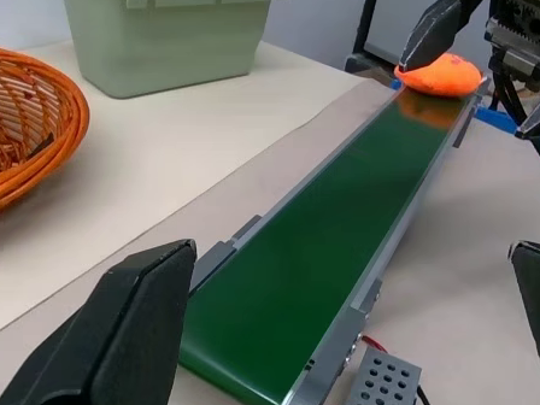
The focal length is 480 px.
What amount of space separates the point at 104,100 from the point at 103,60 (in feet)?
0.15

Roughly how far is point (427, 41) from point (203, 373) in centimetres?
20.5

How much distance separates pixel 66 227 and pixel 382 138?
12.09 inches

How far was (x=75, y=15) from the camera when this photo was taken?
1.909ft

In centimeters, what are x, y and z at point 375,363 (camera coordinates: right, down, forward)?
(6.7, 10.3, 29.3)

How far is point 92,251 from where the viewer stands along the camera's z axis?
0.38 m

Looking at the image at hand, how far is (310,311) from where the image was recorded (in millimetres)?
276

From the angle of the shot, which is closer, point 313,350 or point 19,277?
point 313,350

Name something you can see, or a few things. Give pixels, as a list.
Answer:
- conveyor belt (326, 238)
- toy (441, 72)

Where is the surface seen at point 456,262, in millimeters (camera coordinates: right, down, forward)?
(174, 56, 428)

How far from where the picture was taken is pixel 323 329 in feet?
0.87

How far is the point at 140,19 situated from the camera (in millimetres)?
549

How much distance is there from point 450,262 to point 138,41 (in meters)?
0.42

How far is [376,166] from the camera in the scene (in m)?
0.43

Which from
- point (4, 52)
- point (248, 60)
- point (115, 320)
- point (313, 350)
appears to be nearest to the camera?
point (115, 320)

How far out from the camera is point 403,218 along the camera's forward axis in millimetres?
365

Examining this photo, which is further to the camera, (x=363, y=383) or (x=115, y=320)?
(x=363, y=383)

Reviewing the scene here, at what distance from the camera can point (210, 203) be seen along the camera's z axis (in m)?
0.46
